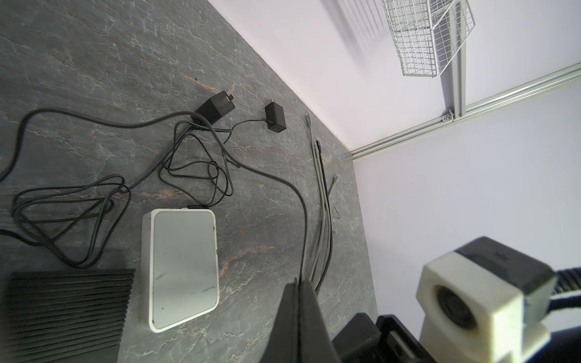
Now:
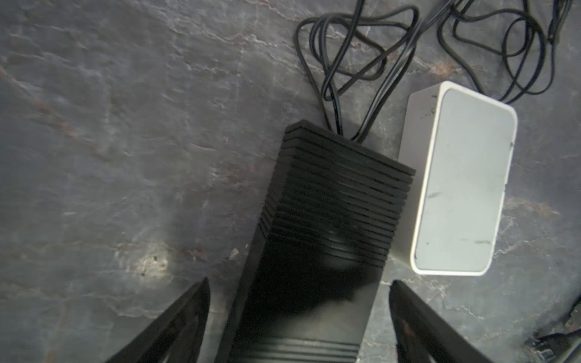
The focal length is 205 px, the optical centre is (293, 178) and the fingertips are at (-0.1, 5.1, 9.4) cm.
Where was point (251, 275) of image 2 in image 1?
out of view
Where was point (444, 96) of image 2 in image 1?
[155, 217]
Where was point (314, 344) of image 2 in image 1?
out of view
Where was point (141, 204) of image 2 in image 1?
out of view
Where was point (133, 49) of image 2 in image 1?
out of view
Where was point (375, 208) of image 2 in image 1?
[103, 306]
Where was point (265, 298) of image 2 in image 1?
out of view
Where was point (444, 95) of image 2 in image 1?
[155, 217]
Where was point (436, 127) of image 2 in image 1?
[152, 236]
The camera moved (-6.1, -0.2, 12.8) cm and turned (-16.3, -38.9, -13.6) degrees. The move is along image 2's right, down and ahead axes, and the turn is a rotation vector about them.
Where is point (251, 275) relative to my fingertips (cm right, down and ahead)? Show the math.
Same point in image 1: out of view, so can't triangulate
Depth ≈ 9.3 cm
Right of the camera ≈ -2.0 cm
Down from the camera ≈ 4.2 cm
Offset = (right, down, depth) - fingertips = (-2.0, 4.2, 9.3) - (-0.1, 5.1, 9.4) = (-1.9, -0.9, -0.1) cm
Between the fingers? yes
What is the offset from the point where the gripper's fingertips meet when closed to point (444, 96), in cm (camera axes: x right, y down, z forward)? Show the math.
Same point in image 1: (155, 217)
Lens distortion: small
With the camera's turn undone = (155, 217) rotated by (16.3, 38.9, 13.6) degrees = (313, 142)
Parallax in x = 313 - 444 = -131 px
Pixels from centre = 313 - 293 = 20 px
Depth = (focal length × move right - pixels from centre × move ahead) / parallax = (205 × (-6.1) - 20 × 12.8) / (-131) = (-1250.5 - 256) / (-131) = -1506.5 / (-131) = 11.5 cm
Right of the camera ≈ 8.4 cm
Down from the camera ≈ -4.3 cm
Offset = (right, down, depth) - fingertips = (8.4, -4.3, 11.5) - (-0.1, 5.1, 9.4) = (8.5, -9.4, 2.1) cm
Between the fingers? no
